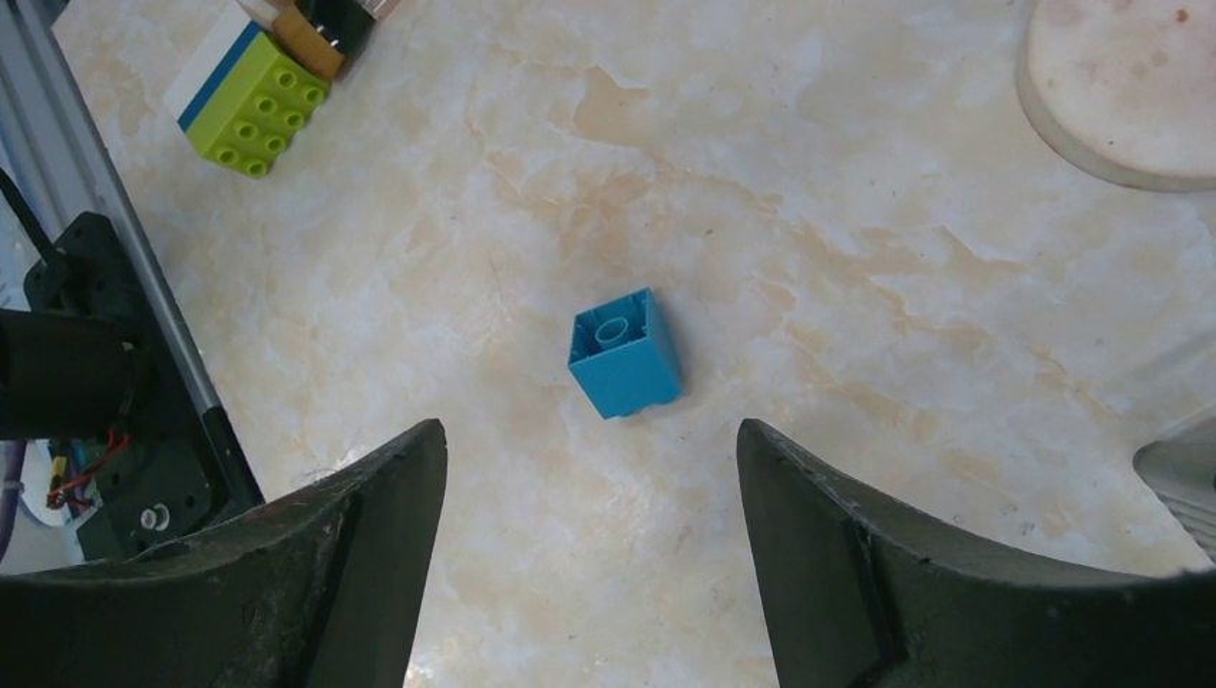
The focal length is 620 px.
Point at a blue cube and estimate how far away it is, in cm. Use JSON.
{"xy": [623, 351], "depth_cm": 21.1}
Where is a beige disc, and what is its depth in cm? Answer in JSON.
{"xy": [1116, 63], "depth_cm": 18.3}
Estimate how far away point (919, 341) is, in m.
0.207
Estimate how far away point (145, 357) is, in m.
0.323
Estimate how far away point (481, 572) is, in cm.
25.7
